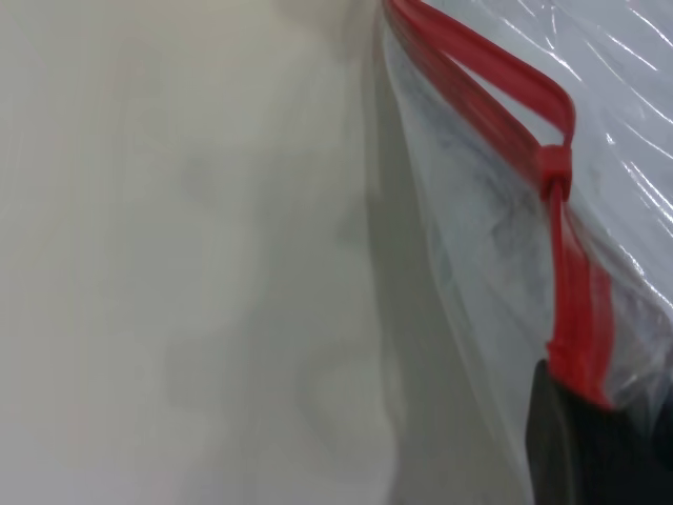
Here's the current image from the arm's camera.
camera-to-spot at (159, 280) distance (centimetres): 26.1
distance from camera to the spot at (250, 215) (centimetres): 27.1
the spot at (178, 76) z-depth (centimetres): 30.2
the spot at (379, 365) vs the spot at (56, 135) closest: spot at (379, 365)
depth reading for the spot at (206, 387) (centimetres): 24.0
